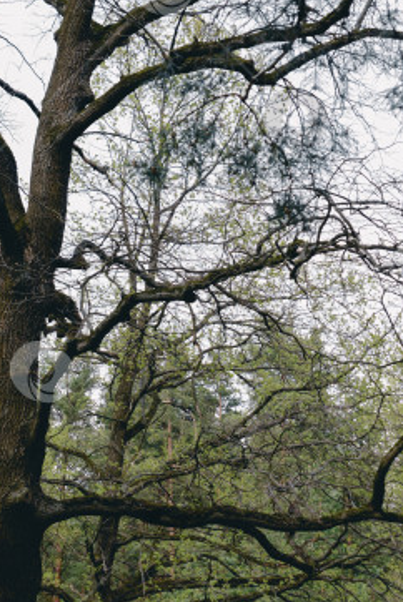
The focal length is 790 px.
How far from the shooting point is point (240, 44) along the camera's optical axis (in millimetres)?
4248

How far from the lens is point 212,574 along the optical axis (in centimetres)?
664

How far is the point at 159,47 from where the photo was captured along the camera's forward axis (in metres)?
3.48

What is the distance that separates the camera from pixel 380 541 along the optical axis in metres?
4.85

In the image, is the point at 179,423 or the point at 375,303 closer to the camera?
the point at 375,303

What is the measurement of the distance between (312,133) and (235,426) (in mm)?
2369

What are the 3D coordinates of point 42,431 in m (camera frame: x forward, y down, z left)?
(4.61, 0.76, 0.93)

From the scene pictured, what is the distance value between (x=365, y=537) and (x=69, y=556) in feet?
18.4

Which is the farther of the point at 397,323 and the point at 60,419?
the point at 60,419

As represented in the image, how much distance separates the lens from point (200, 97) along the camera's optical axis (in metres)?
4.14

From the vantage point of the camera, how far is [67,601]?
800 centimetres

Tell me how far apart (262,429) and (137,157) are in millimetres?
2180

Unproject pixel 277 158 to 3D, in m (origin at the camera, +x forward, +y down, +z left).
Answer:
(4.19, -0.75, -0.40)

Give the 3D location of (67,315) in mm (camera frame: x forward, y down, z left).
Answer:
(4641, 82, 795)

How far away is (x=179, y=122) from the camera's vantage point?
3.98 metres

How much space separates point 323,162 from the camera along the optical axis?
419cm

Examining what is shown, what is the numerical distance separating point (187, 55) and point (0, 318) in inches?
75.2

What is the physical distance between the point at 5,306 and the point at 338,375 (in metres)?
2.23

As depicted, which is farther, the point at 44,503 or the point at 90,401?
the point at 90,401

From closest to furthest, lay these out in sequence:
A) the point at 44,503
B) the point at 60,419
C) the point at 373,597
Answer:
the point at 44,503 → the point at 373,597 → the point at 60,419

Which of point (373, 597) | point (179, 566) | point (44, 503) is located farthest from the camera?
point (179, 566)

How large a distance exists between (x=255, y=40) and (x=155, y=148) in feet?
2.88

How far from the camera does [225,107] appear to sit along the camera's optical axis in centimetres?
451
